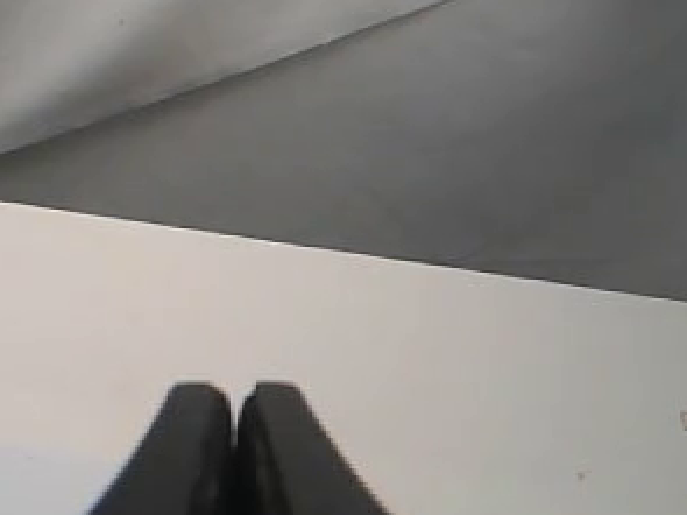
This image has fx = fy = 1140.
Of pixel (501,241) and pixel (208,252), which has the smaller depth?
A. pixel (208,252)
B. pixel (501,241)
A.
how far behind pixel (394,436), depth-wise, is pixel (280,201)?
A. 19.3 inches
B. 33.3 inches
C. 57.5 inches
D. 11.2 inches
A.
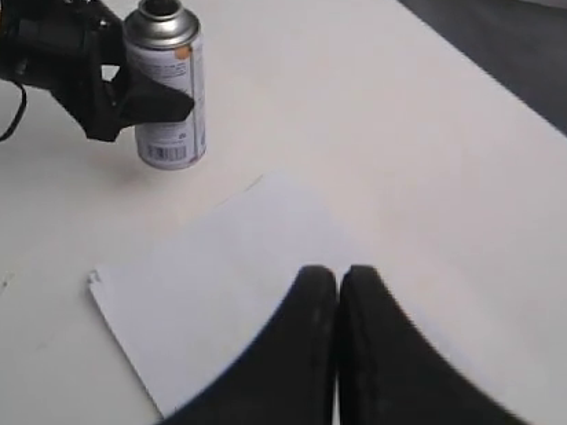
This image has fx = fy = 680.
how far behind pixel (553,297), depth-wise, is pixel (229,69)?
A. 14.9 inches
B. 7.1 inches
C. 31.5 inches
B.
